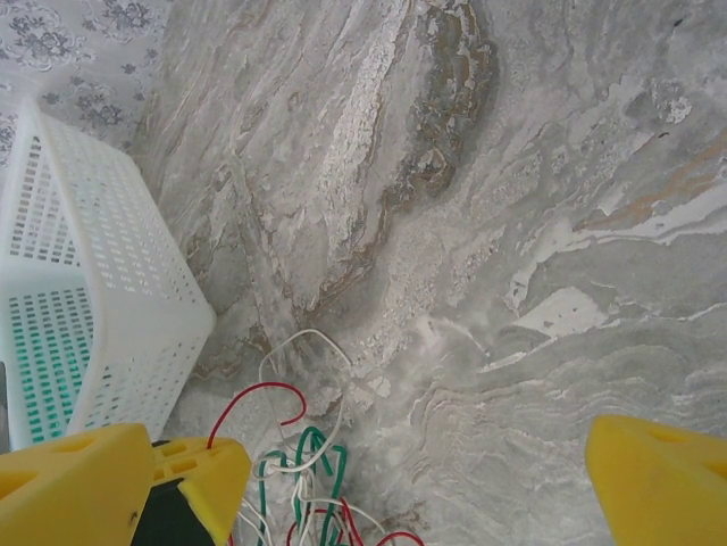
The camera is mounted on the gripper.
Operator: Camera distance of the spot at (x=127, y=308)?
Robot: 0.300 m
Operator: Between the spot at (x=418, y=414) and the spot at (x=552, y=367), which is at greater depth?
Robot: The spot at (x=418, y=414)
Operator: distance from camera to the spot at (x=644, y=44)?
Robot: 0.170 m
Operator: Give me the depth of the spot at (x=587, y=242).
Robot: 0.182 m
